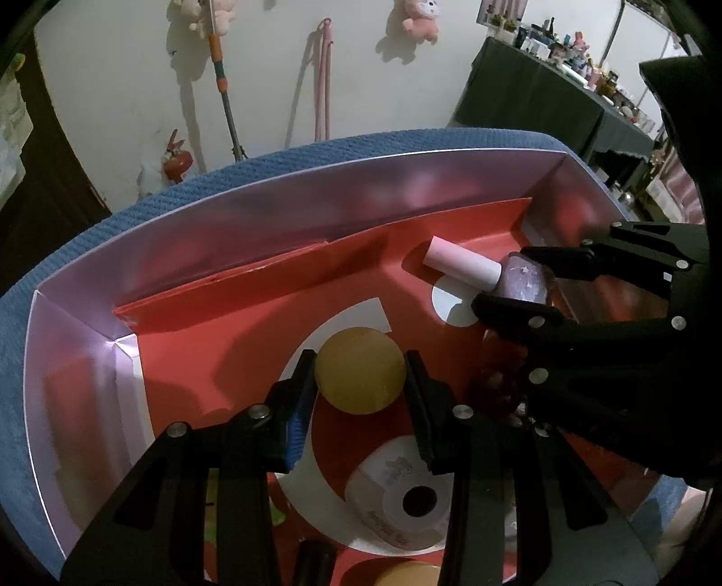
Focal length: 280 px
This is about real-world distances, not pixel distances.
The estimated distance from point (591, 331) to point (233, 409) is 15.3 centimetres.
In camera coordinates, point (233, 409) has a depth of 11.3 centimetres.
The camera sees point (157, 320) at a depth of 11.4 centimetres.
Taking depth into account, point (195, 265) and point (157, 320) are 4.2 centimetres apart.
The Euclidean distance from point (235, 139) to point (304, 294) measures 92.2 centimetres.
In this image, the depth of point (235, 139) is roughly 79.4 centimetres.
